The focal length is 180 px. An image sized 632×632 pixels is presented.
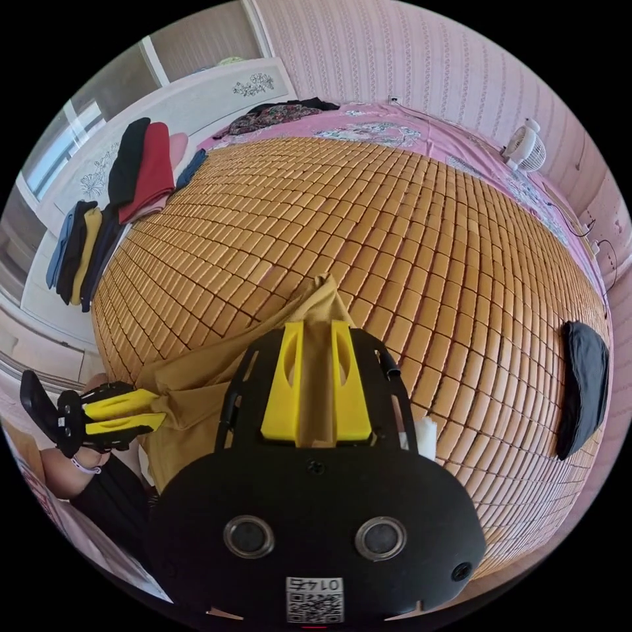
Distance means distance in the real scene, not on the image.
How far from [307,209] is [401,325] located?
0.25m

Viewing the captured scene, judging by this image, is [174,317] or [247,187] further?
[247,187]

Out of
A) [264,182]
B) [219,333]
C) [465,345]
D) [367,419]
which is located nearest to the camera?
[367,419]

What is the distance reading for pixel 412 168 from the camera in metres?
0.31

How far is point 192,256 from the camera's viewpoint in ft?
0.95

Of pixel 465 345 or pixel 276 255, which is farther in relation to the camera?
pixel 276 255

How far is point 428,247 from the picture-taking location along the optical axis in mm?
237

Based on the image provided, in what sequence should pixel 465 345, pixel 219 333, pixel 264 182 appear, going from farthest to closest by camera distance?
pixel 264 182 → pixel 219 333 → pixel 465 345

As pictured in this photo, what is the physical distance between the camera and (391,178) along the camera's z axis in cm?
30.1

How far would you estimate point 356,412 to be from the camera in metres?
0.07

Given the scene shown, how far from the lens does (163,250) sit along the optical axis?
31.7cm

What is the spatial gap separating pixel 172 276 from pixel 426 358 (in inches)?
16.91

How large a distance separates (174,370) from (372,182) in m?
0.47

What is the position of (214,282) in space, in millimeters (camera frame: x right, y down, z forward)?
(-162, -62, 260)

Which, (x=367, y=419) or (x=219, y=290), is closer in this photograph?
(x=367, y=419)

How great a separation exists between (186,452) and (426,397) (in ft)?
0.99

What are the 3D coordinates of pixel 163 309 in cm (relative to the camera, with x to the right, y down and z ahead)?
(-27.3, -2.2, 26.0)

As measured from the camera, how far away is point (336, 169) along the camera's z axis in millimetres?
333

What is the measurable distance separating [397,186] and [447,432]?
0.41 meters

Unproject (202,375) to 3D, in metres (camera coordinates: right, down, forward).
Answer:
(-0.146, 0.068, 0.201)

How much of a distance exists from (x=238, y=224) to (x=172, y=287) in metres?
0.17

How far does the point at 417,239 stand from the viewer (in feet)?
0.80

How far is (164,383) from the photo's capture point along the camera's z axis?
199mm
